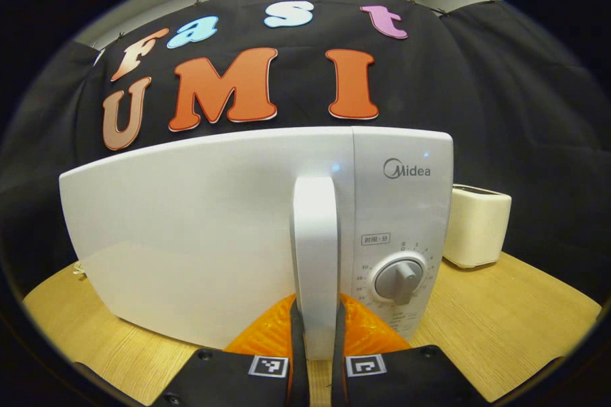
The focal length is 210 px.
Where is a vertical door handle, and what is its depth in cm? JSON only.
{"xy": [314, 242], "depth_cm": 9.6}
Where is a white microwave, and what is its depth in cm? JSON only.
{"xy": [198, 228], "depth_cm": 12.5}
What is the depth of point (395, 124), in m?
0.56
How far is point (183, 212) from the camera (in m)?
0.12
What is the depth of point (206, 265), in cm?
13.2
